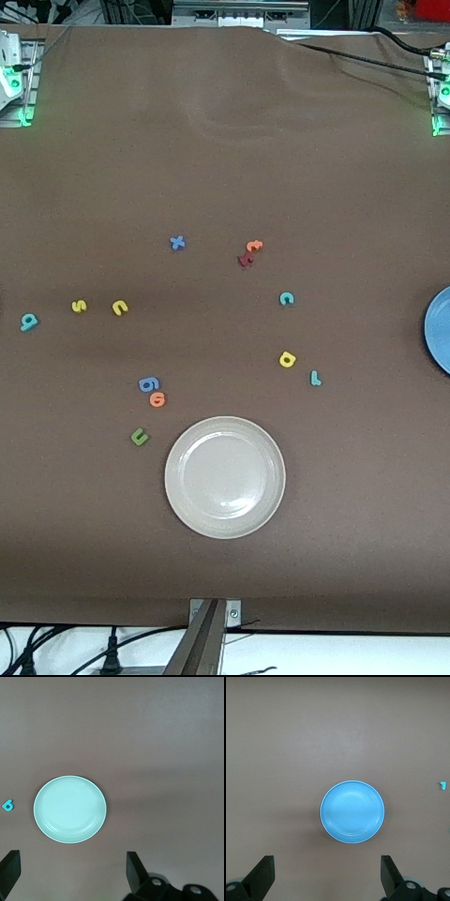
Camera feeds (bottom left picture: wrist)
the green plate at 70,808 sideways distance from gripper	left 33 mm
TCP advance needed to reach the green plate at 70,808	348 mm
